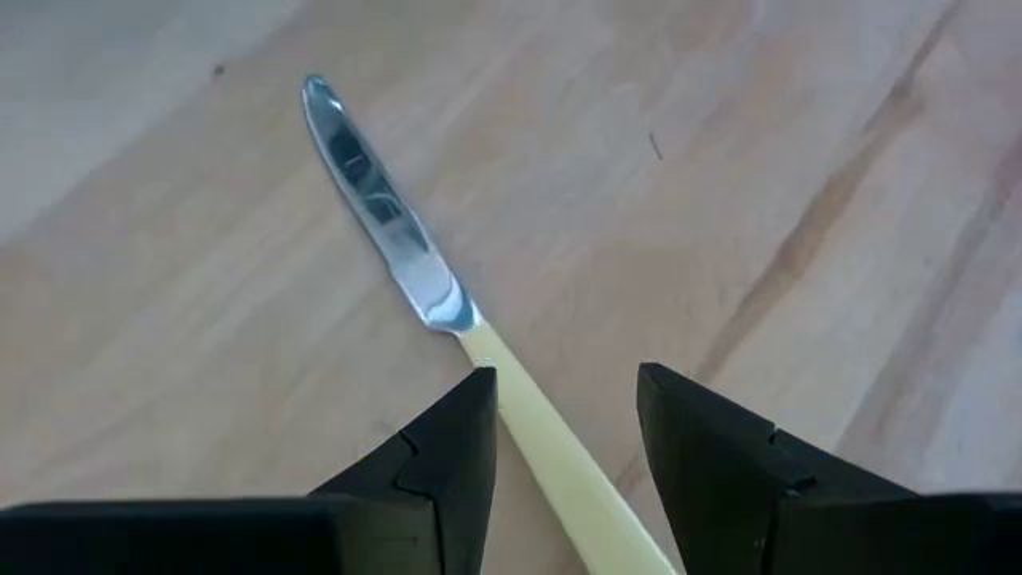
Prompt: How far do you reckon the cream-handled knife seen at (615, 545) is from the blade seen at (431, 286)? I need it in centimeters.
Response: 9 centimeters

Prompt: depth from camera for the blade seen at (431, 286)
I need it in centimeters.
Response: 16 centimeters

